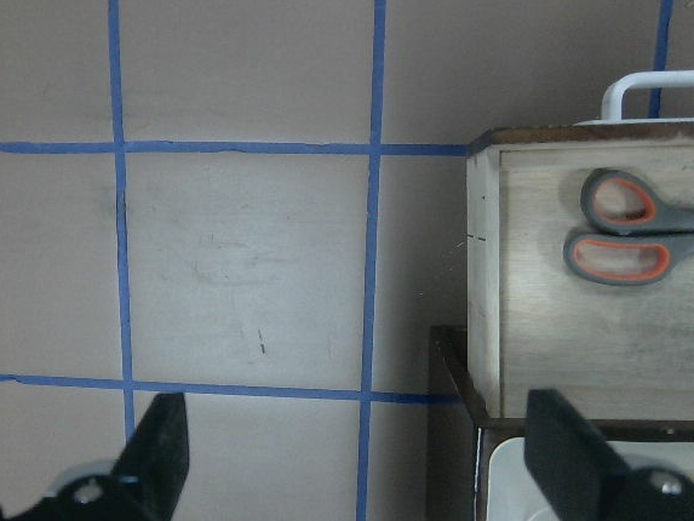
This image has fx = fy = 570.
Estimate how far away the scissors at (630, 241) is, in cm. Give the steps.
True span ≈ 7.0 cm
Opposite edges: (617, 284), (649, 186)
Apparent span = √((649 - 617)² + (284 - 186)²) = 103 px
Distance from the camera = focal length · true span / apparent span = 570 · 7.0 / 103 = 38.7 cm
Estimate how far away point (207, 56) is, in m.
0.51
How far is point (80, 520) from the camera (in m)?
0.09
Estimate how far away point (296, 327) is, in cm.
54.7
